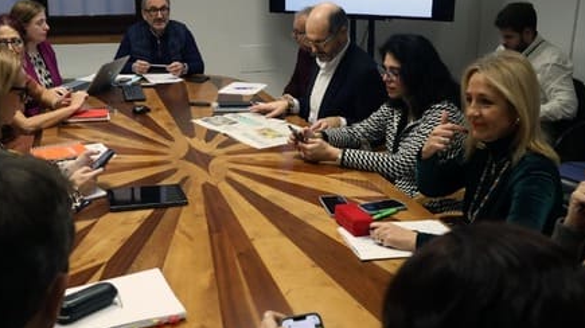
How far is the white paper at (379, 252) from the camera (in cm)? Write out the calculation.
Endpoints: (339, 238), (449, 228)
Real size ~ 30.4 cm
Size in the image = sqrt((449 - 339)**2 + (238 - 228)**2) = 110 px
Focal length ~ 670 px
Depth = focal length * real size / size in the image = 670 * 30.4 / 110 = 185.2 cm
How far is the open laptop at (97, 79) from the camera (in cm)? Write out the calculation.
Endpoints: (72, 89), (129, 59)
Real size ~ 37.6 cm
Size in the image = sqrt((129 - 72)**2 + (89 - 59)**2) = 64 px
Depth = focal length * real size / size in the image = 670 * 37.6 / 64 = 393.6 cm
